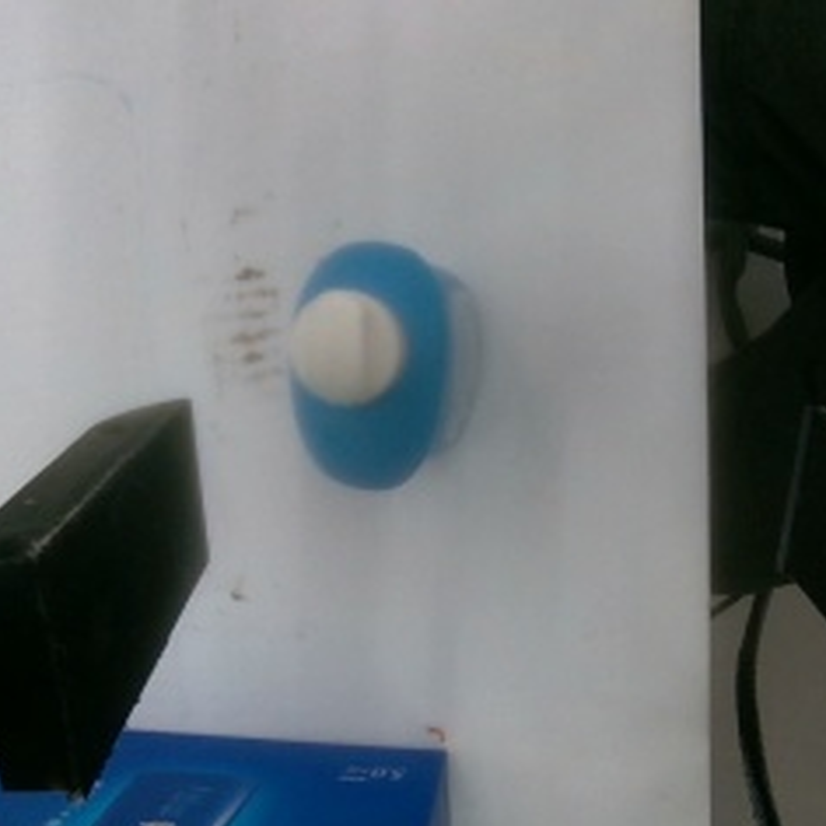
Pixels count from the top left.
### With x growing to the right, is centre_x minus the blue box at (190,785)'s x greater than zero?
Yes.

### With col = int(2 * x / width), which index would the blue box at (190,785) get, column 0 or column 1?
Column 0.

